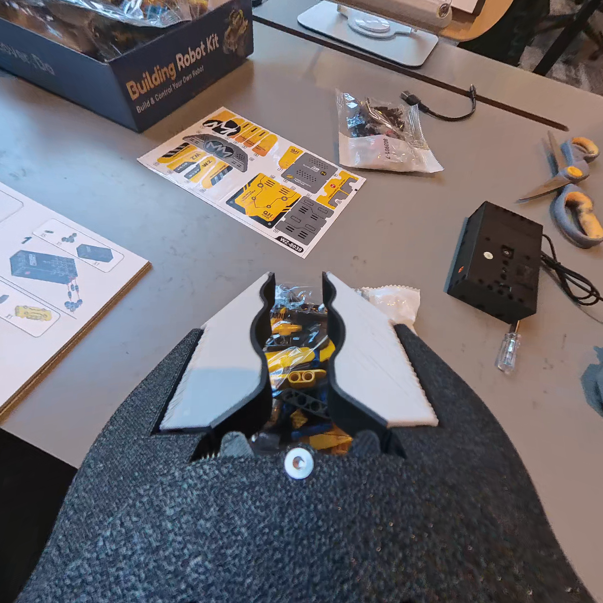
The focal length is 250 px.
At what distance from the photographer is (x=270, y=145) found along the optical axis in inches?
10.94

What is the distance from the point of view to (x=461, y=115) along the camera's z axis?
357 mm

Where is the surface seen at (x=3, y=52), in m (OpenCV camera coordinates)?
(-0.298, -0.249, 0.253)

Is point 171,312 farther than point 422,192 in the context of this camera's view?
No

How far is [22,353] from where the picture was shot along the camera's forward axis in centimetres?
15.6

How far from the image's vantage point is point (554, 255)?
0.781 feet

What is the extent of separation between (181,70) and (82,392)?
32.1 cm

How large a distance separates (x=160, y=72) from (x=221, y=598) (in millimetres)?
364

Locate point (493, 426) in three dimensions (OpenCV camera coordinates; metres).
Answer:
(0.048, 0.031, 0.063)

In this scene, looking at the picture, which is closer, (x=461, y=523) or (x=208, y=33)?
(x=461, y=523)

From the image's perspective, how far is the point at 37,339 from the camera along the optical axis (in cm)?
16.0

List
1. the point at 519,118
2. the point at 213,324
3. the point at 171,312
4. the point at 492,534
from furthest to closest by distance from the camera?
the point at 519,118, the point at 171,312, the point at 213,324, the point at 492,534

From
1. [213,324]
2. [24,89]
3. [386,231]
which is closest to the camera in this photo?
[213,324]

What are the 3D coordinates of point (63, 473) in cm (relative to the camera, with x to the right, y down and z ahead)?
(-18.9, 13.7, 20.1)

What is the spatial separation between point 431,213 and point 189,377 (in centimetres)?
27.5

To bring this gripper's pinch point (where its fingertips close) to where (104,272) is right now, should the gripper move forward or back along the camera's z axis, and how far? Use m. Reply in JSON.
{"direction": "forward", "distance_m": 0.034}

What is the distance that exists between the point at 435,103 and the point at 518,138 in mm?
124

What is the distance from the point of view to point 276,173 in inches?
10.22

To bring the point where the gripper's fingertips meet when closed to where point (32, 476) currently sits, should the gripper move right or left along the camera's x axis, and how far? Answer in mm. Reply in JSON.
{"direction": "left", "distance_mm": 213}

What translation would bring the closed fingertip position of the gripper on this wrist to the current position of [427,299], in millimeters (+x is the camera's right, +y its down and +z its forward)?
(107, 13, 61)

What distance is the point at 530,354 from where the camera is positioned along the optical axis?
0.662 ft

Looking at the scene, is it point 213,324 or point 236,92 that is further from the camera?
point 236,92

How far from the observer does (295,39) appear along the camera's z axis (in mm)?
400

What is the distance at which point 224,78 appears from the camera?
327 millimetres

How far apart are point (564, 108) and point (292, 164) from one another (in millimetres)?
485

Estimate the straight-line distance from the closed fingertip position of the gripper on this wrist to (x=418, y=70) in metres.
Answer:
0.47

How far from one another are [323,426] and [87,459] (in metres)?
0.11
